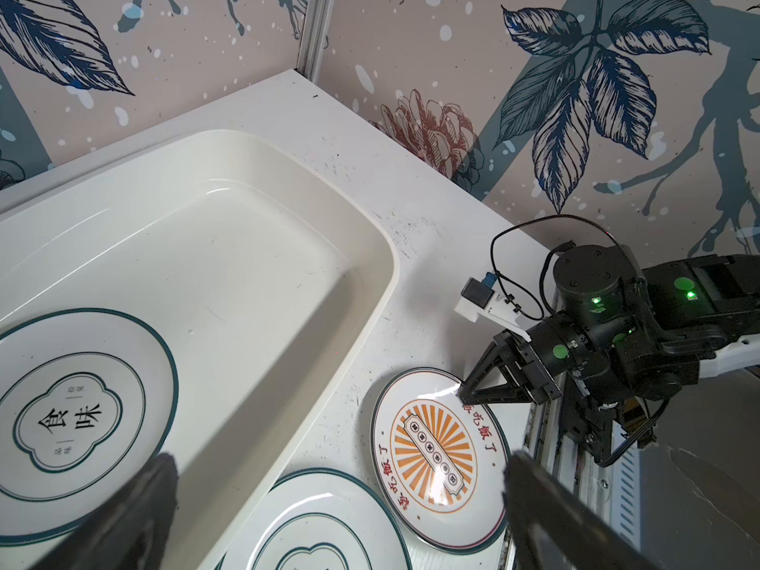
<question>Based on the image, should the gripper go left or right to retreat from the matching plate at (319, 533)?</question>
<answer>right</answer>
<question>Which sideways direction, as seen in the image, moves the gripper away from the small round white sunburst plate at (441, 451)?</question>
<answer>left</answer>
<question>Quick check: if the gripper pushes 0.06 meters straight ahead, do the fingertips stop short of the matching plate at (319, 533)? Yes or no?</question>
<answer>yes</answer>
